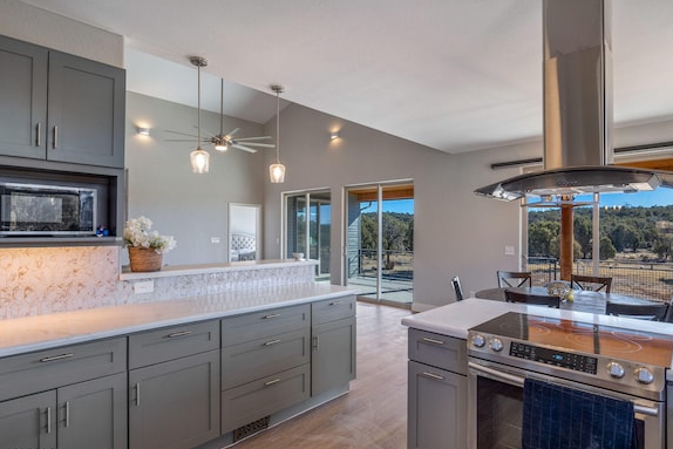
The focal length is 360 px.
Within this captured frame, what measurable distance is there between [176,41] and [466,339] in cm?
266

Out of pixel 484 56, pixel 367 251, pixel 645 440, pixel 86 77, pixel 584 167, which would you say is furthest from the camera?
pixel 367 251

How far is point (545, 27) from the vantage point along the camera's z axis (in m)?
1.94

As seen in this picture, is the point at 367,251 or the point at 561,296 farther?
the point at 367,251

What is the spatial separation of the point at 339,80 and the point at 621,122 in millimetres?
3439

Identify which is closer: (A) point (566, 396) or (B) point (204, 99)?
(A) point (566, 396)

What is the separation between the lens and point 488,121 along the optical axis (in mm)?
4146

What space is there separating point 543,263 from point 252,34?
4.66 metres

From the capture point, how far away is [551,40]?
1.92m

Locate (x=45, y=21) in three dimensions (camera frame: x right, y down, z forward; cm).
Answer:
(-175, -122, 219)

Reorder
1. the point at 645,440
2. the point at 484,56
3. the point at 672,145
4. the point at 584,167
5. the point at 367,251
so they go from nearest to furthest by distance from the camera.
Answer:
the point at 645,440
the point at 584,167
the point at 484,56
the point at 672,145
the point at 367,251

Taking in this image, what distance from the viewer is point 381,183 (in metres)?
6.73

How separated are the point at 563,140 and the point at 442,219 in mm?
4097

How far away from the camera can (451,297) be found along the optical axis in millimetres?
5723

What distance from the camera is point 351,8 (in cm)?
210

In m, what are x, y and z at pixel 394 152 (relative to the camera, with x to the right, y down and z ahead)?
(1.03, -1.27, 6.46)

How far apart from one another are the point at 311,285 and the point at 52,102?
2.29m

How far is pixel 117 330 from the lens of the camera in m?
1.88

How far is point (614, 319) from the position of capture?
2.11m

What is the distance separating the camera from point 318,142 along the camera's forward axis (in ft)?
25.0

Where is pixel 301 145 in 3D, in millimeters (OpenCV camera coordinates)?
(-757, -1715, 7929)

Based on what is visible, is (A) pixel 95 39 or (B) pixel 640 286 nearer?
(A) pixel 95 39

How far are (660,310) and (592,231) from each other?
2.53m
